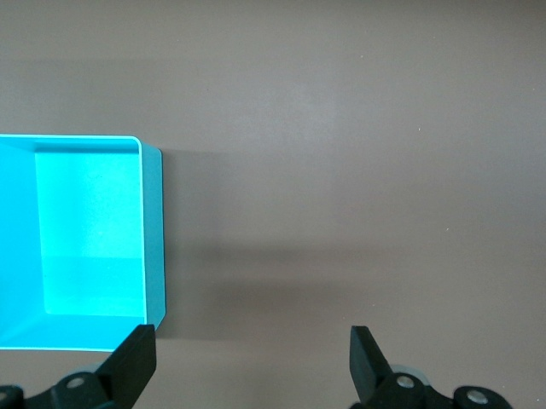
### Tell me how far into the scene the surface at (102, 76) sits, measured from the camera.
[A] 1369 millimetres [B] 867 millimetres [C] 549 millimetres
C

### The surface at (424, 239) — depth?
[A] 944 millimetres [B] 565 millimetres
B

### distance from camera to the surface at (458, 105)?
[A] 538 millimetres [B] 143 millimetres [C] 74 millimetres [D] 278 millimetres
A

### Between the surface at (458, 105) and the surface at (424, 239), how far is it?
[A] 228 millimetres [B] 387 millimetres
A

### Is it more than 300 millimetres from the camera to the surface at (100, 180)?
[A] Yes [B] No
A

### how far is it the surface at (280, 319) to the surface at (159, 204)
[A] 1136 millimetres [B] 2243 millimetres [C] 575 millimetres [D] 291 millimetres
D

### Give me the direct distance from the surface at (100, 180) to the surface at (75, 336).
[A] 392 millimetres [B] 174 millimetres [C] 261 millimetres [D] 116 millimetres
C

